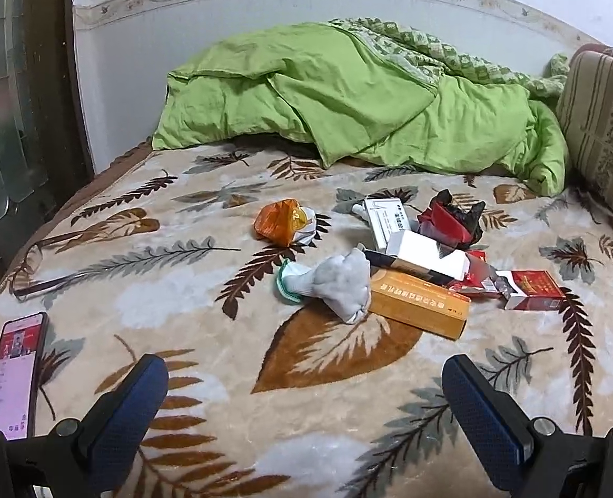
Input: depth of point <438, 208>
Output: 32.6 cm
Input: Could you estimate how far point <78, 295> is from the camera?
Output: 31.5 cm
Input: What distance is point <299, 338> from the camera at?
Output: 28.3 cm
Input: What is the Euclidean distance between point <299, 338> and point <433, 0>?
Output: 110.1 cm
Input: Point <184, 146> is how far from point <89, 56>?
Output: 64.4 cm
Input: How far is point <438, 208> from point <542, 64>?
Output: 112.5 cm
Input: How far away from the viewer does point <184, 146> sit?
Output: 74.1 cm
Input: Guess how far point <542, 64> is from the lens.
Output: 83.3 cm
